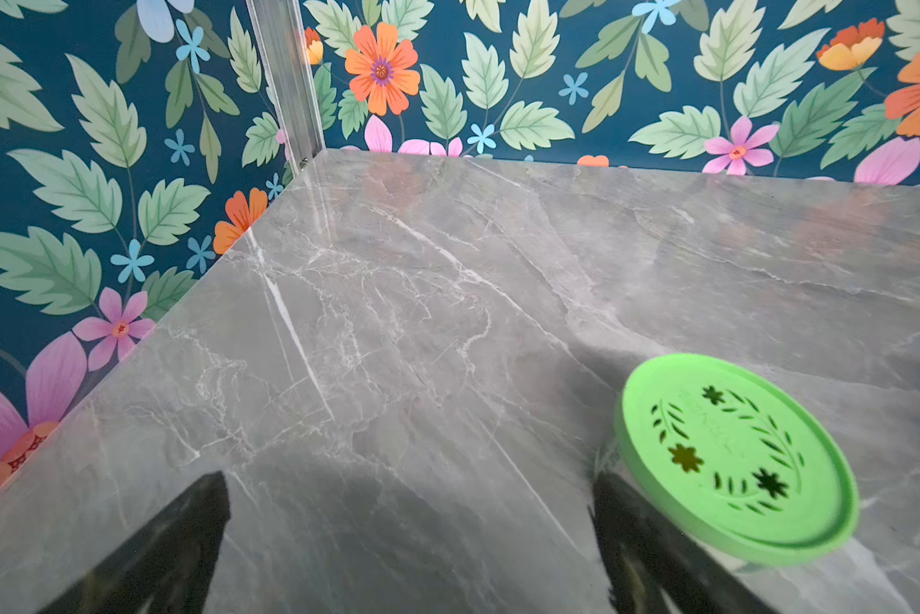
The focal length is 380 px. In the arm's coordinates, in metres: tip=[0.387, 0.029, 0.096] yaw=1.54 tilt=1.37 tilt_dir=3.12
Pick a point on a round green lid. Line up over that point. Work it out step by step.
Round green lid: pixel (734, 461)
Where the gripper would land: (427, 596)
Offset right in the picture ≈ 0.106 m
Offset up in the picture ≈ 0.021 m
Picture right, in the arm's axes = (cos(yaw), sin(yaw)) = (cos(1.54), sin(1.54)) = (0.031, 1.000)
Picture up, in the arm's axes = (-sin(yaw), cos(yaw)) = (-1.000, 0.031)
Move = offset right × picture right + offset up × picture up = 0.106 × (0.031, 1.000) + 0.021 × (-1.000, 0.031) = (-0.018, 0.107) m
Target = tip + move = (0.387, 0.029) + (-0.018, 0.107) = (0.369, 0.136) m
Distance to move = √((-0.018)² + 0.107²) = 0.109 m
Lined up to begin with (within 0.02 m)? 0.109 ≥ 0.02, so no
